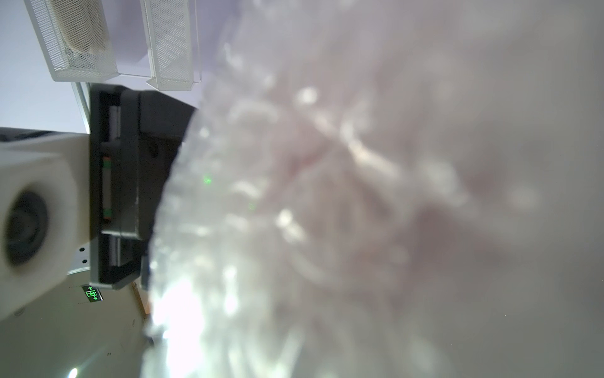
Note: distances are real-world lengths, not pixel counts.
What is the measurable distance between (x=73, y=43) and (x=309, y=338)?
2.013ft

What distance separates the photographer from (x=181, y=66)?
0.497 metres

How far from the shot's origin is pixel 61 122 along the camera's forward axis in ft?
1.798

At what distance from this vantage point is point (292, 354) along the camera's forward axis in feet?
0.160

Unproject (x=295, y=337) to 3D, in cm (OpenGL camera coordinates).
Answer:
(-0.1, -3.3, -4.9)

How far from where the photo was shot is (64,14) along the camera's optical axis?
0.375m

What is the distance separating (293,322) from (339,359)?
0.47 inches

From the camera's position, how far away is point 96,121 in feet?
0.325

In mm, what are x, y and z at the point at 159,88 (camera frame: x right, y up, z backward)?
(-307, 200, -468)

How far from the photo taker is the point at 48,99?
0.518m

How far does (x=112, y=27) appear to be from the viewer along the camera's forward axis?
0.492m

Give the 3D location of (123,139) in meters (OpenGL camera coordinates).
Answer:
(-0.082, 0.020, -0.099)

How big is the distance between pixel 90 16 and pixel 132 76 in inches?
5.58

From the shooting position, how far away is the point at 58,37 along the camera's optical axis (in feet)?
1.260

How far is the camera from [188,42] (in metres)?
0.492
